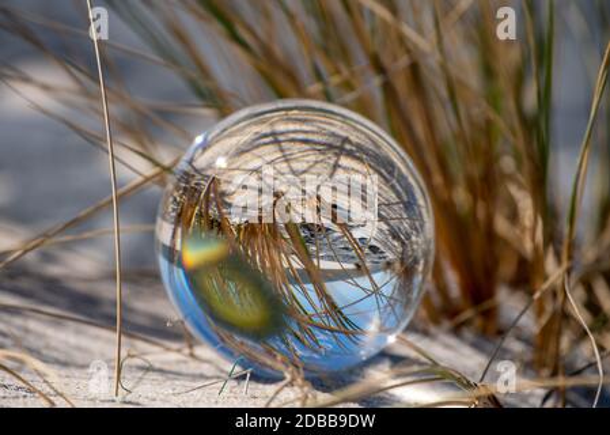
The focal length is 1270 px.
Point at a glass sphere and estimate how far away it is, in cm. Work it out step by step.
Pixel: (295, 238)
Endpoints: (178, 167), (415, 309)
Size in pixels = √((415 − 178)² + (309 − 167)²) = 276 px
Real size ≈ 8.0 cm
Depth = focal length × real size ÷ size in pixels = 1270 × 8.0 ÷ 276 = 36.8 cm
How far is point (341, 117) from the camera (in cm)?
38.6
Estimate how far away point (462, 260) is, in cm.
46.2
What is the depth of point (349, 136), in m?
0.38
